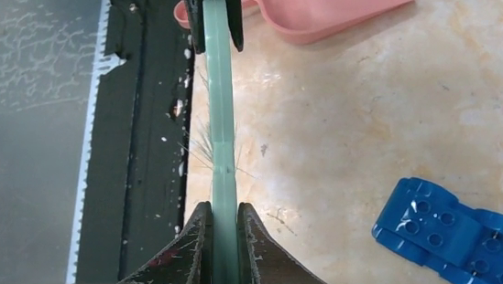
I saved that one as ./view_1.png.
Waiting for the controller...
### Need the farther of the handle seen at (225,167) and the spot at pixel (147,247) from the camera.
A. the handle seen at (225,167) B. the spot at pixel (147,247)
B.

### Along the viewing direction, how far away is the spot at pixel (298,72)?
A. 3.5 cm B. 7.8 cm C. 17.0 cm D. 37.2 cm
D.

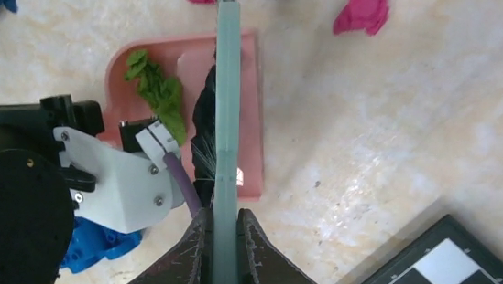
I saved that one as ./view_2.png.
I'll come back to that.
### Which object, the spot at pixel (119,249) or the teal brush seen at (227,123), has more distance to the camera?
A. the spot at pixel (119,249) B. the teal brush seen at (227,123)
A.

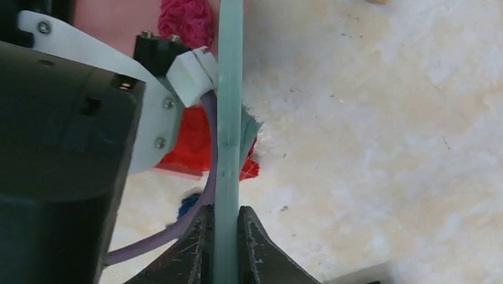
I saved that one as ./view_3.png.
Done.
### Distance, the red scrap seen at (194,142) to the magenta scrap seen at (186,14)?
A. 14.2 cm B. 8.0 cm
B.

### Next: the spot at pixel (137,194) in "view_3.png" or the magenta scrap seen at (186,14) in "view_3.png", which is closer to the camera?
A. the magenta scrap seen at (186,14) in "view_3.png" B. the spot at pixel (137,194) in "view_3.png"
A.

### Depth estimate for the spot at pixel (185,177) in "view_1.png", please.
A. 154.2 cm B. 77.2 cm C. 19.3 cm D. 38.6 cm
D.

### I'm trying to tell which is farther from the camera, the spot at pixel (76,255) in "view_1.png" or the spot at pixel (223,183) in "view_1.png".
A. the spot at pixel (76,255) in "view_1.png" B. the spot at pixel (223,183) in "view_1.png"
A.

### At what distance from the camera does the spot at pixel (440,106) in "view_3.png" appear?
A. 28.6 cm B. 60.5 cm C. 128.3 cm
A.

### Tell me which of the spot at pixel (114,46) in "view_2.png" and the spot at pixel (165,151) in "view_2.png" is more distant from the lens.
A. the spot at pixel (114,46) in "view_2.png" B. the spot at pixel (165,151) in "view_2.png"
A.

